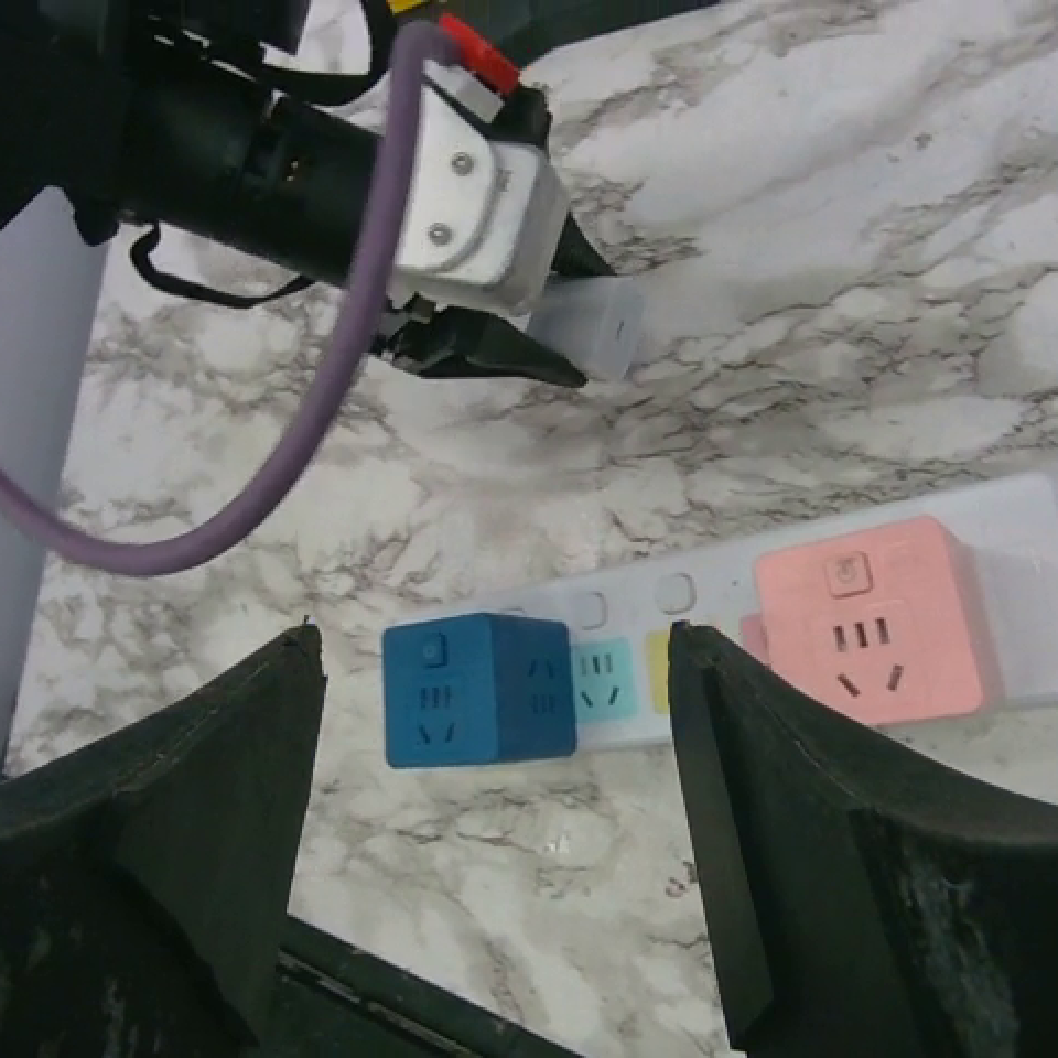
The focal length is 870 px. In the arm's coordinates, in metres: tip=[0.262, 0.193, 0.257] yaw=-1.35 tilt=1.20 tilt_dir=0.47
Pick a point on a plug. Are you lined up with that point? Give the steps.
Plug: at (474, 682)
Where the gripper would land if lowered vertically: (856, 705)
Error right in the picture ≈ -0.122 m
Error up in the picture ≈ 0.011 m
Picture right, in the arm's axes = (cos(yaw), sin(yaw)) = (cos(-1.35), sin(-1.35)) = (0.219, -0.976)
Picture up, in the arm's axes = (-sin(yaw), cos(yaw)) = (0.976, 0.219)
Move = error right × picture right + error up × picture up = -0.122 × (0.219, -0.976) + 0.011 × (0.976, 0.219) = (-0.016, 0.121) m
Target = tip + move = (0.262, 0.193) + (-0.016, 0.121) = (0.246, 0.314) m
Distance to move = √((-0.016)² + 0.121²) = 0.122 m
Lined up (within 0.02 m)? 0.122 ≥ 0.02, so no
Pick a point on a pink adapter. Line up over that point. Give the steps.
Pink adapter: at (871, 616)
Where the gripper would land if lowered vertically: (856, 705)
Error right in the picture ≈ 0.029 m
Error up in the picture ≈ 0.021 m
Picture right, in the arm's axes = (cos(yaw), sin(yaw)) = (cos(-1.35), sin(-1.35)) = (0.219, -0.976)
Picture up, in the arm's axes = (-sin(yaw), cos(yaw)) = (0.976, 0.219)
Move = error right × picture right + error up × picture up = 0.029 × (0.219, -0.976) + 0.021 × (0.976, 0.219) = (0.027, -0.024) m
Target = tip + move = (0.262, 0.193) + (0.027, -0.024) = (0.289, 0.169) m
Distance to move = √(0.027² + (-0.024)²) = 0.036 m
Lined up to begin with (within 0.02 m)? 0.036 ≥ 0.02, so no
